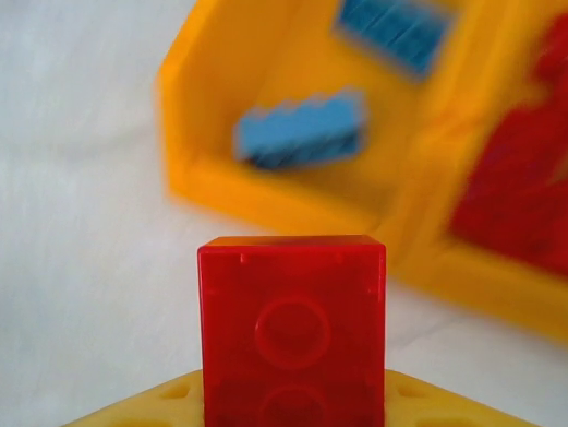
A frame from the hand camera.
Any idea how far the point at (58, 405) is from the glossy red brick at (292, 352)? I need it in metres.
0.224 metres

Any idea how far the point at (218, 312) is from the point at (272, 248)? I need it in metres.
0.013 metres

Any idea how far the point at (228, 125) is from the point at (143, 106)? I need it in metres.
0.074 metres

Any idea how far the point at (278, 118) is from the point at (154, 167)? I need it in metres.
0.091 metres

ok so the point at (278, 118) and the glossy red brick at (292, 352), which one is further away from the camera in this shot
the point at (278, 118)

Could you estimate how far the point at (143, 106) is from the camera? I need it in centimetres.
27.7 centimetres

